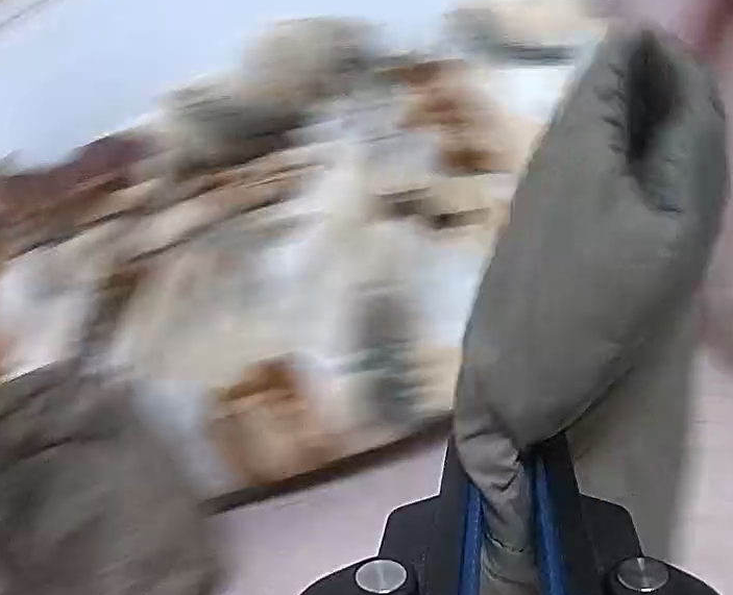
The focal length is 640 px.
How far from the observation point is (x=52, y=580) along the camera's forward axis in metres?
0.486

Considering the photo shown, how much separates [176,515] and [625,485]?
43.6 cm

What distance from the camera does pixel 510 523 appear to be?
0.105m

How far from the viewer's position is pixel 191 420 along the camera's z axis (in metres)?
0.566

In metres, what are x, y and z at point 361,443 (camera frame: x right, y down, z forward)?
(-0.007, 0.125, 0.543)

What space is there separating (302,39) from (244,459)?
16.16 inches

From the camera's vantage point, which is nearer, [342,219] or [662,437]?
[662,437]

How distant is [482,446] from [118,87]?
0.755 meters

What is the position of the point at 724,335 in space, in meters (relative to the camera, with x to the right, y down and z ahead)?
(0.338, 0.038, 0.541)

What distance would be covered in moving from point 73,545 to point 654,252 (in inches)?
22.07

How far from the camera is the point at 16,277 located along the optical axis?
61.4cm

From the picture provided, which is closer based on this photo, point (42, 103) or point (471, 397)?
point (471, 397)

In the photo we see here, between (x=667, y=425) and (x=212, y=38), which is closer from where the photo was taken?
(x=667, y=425)

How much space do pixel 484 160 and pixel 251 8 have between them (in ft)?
1.156

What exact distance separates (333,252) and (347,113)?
0.598 ft

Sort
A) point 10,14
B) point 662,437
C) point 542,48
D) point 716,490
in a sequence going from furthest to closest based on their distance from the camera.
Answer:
point 10,14, point 542,48, point 716,490, point 662,437

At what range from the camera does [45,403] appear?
0.508 m

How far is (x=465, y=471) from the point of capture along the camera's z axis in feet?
0.359

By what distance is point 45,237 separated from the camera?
0.626 meters

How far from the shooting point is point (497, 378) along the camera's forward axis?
110 mm

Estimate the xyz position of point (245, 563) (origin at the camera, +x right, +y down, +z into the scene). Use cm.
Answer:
(-11.4, 23.0, 52.3)

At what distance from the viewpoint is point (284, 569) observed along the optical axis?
1.664 feet

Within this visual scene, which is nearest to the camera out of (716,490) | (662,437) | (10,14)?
(662,437)
